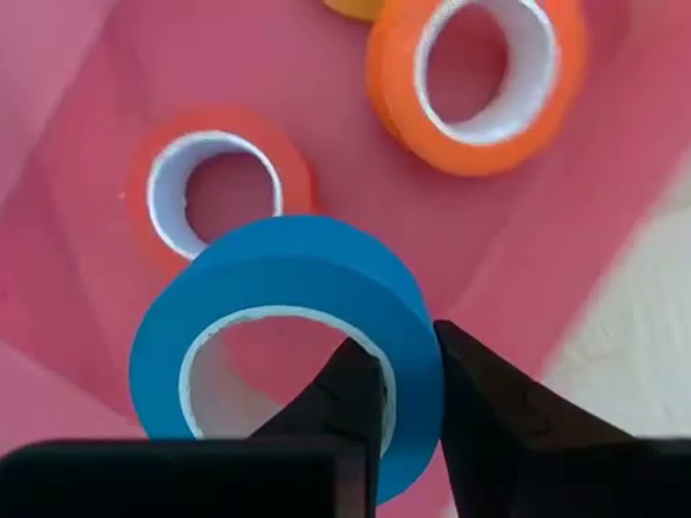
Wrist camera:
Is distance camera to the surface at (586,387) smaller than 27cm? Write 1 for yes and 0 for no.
1
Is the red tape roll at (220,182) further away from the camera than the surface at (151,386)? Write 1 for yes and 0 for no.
1
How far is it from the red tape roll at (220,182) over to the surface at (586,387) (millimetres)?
The straight-line distance between the red tape roll at (220,182) and the surface at (586,387) is 160mm.
